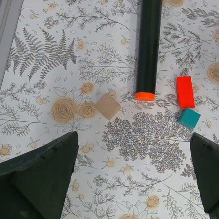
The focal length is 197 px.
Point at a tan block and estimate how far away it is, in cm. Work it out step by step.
Position in the image: (107, 106)
Edge pixels: (100, 99), (115, 113)
Span in pixels = √((115 - 100)² + (113 - 99)²) = 21 px
Physical span ≈ 3.5 cm
Distance = focal length × physical span / span in pixels = 197 × 3.5 / 21 = 32.8 cm
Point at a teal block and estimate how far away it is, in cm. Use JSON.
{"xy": [189, 118], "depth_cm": 31.4}
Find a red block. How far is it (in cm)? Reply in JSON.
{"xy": [185, 92], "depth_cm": 32.9}
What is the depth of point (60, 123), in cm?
33.6
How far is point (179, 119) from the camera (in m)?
0.328
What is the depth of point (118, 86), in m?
0.346
